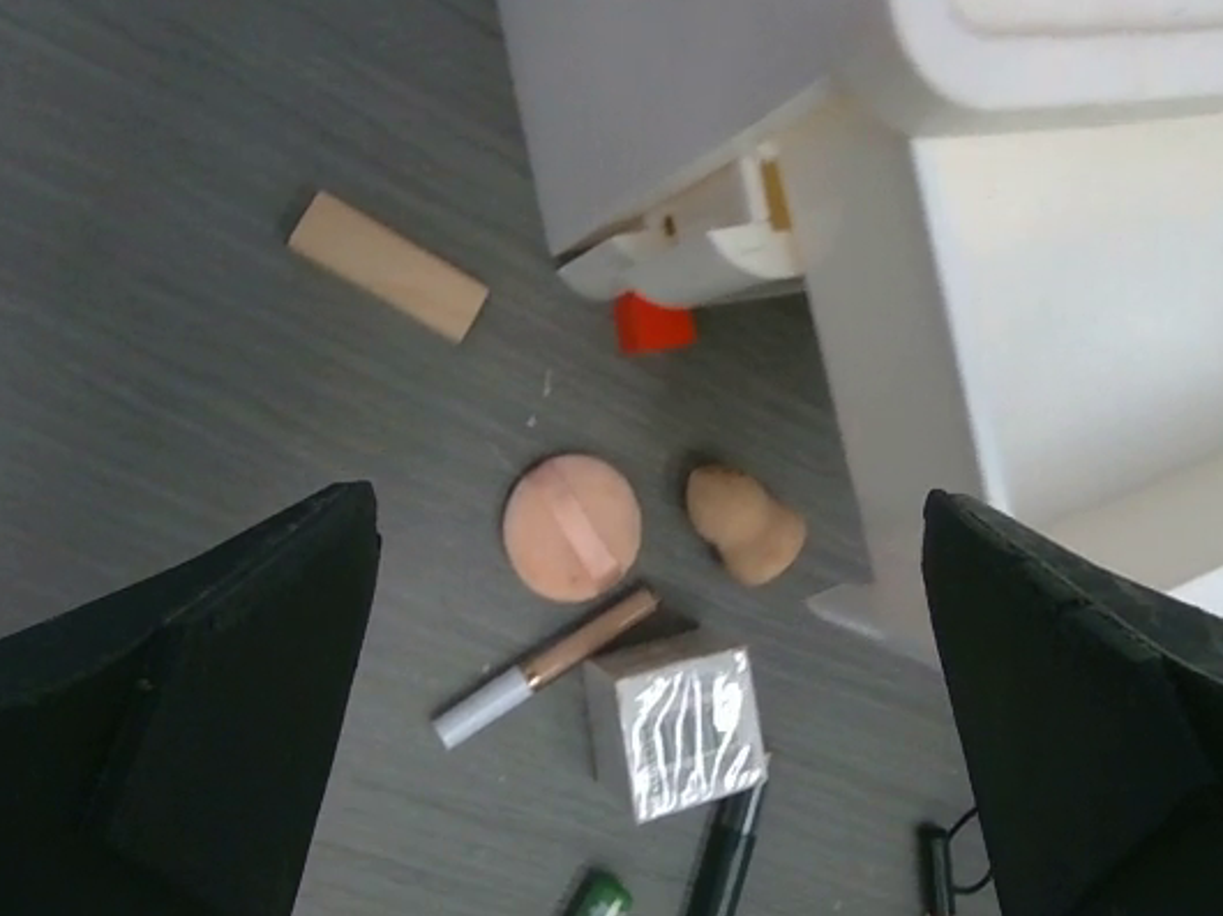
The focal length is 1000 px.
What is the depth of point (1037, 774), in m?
0.104
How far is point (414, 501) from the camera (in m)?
0.399
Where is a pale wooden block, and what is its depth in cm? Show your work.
Pixel: (342, 236)
Endpoints: (303, 218), (475, 315)
Size in pixels = √((475 - 303)² + (315 - 218)²) = 197 px
Physical size ≈ 7.4 cm
Distance = focal length × physical size / size in pixels = 1000 × 7.4 / 197 = 37.6 cm
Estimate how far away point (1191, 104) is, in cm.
25.0
